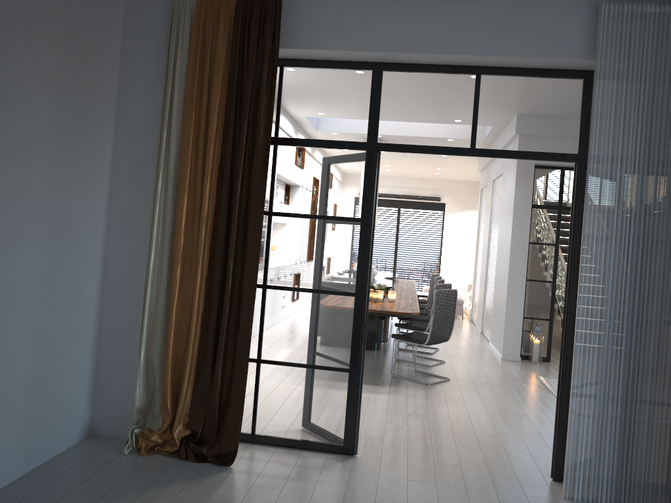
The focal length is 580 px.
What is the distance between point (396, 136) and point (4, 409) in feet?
9.33

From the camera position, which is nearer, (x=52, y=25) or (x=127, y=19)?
(x=52, y=25)

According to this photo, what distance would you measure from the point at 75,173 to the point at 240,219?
104 cm

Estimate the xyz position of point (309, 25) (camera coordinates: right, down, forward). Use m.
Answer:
(-0.17, -1.39, 3.83)

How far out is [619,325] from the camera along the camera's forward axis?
3518 mm

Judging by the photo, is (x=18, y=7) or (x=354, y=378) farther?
(x=354, y=378)

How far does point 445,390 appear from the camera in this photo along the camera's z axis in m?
6.00

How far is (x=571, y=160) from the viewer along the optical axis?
3.81 meters

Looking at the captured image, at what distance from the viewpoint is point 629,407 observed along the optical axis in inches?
138

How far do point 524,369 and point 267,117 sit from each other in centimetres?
525

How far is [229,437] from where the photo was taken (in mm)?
3616

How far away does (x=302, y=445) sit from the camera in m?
4.01

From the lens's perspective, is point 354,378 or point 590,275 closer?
point 590,275

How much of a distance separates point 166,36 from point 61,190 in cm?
129

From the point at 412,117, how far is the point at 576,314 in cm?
165

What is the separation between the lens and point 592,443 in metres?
3.52

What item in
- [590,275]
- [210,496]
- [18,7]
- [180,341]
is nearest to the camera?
[18,7]

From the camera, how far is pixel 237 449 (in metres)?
3.62

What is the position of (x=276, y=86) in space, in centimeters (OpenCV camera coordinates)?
(-42, -105, 408)

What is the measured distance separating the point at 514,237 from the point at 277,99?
4.88 metres

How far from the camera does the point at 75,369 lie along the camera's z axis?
12.3ft

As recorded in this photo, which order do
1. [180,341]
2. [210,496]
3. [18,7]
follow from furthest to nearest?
[180,341]
[210,496]
[18,7]

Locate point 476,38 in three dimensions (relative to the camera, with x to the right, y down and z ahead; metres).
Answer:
(0.90, -1.26, 3.69)
